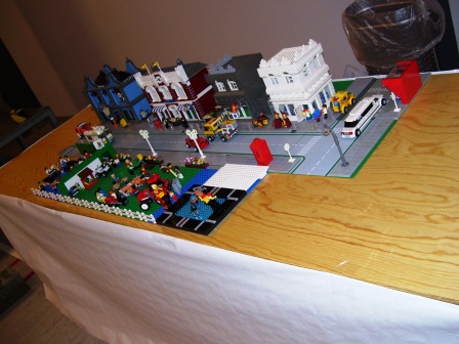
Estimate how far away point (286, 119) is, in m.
1.48
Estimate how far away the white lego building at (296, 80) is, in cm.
149.1
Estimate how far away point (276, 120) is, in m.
1.50
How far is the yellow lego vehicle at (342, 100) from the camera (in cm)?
143.3
